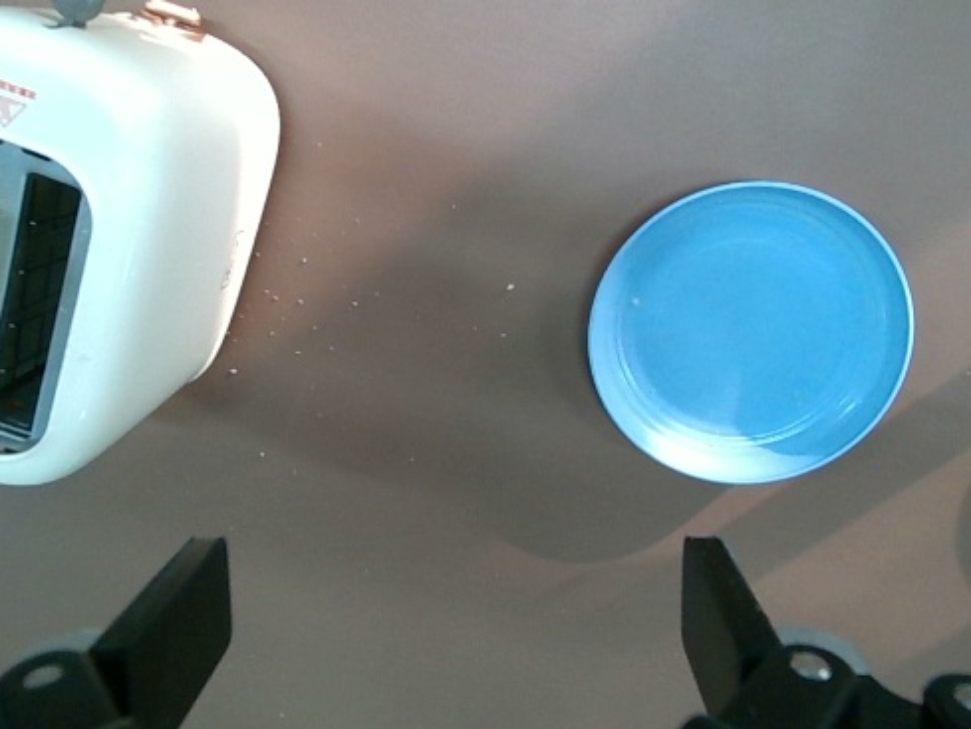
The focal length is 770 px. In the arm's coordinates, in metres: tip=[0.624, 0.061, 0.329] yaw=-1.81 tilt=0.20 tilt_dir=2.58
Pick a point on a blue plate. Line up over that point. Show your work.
Blue plate: at (753, 318)
Going straight down, the gripper lands at: (523, 214)
Error right in the picture: about 0.148 m
Error up in the picture: about -0.069 m
Picture right, in the arm's axes = (cos(yaw), sin(yaw)) = (cos(-1.81), sin(-1.81)) = (-0.237, -0.972)
Picture up, in the arm's axes = (-sin(yaw), cos(yaw)) = (0.972, -0.237)
Move = error right * picture right + error up * picture up = 0.148 * (-0.237, -0.972) + (-0.069) * (0.972, -0.237) = (-0.102, -0.128) m
New position = tip + move = (0.624, 0.061) + (-0.102, -0.128) = (0.522, -0.067) m
Distance to move = sqrt((-0.102)^2 + (-0.128)^2) = 0.164 m
Lined up to begin with (within 0.02 m)? 0.164 >= 0.02, so no
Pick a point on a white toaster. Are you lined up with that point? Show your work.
White toaster: at (118, 134)
Going straight down, the gripper lands at: (523, 214)
Error right in the picture: about -0.163 m
Error up in the picture: about 0.072 m
Picture right, in the arm's axes = (cos(yaw), sin(yaw)) = (cos(-1.81), sin(-1.81)) = (-0.237, -0.972)
Picture up, in the arm's axes = (-sin(yaw), cos(yaw)) = (0.972, -0.237)
Move = error right * picture right + error up * picture up = -0.163 * (-0.237, -0.972) + 0.072 * (0.972, -0.237) = (0.109, 0.141) m
New position = tip + move = (0.624, 0.061) + (0.109, 0.141) = (0.733, 0.202) m
Distance to move = sqrt(0.109^2 + 0.141^2) = 0.178 m
Lined up (within 0.02 m)? 0.178 >= 0.02, so no
